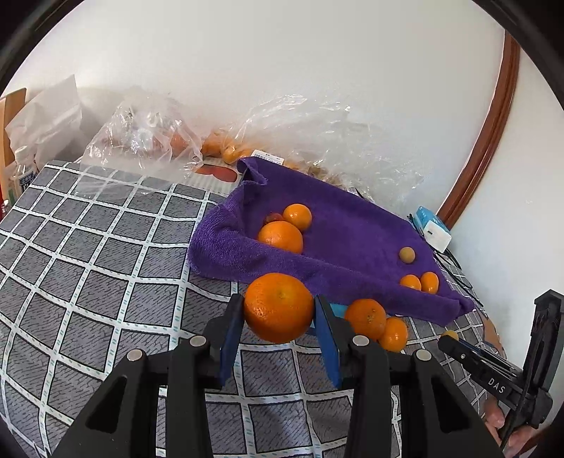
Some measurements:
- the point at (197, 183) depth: 0.276 meters.
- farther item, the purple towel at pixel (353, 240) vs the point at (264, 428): The purple towel at pixel (353, 240).
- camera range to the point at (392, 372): 0.062 meters.
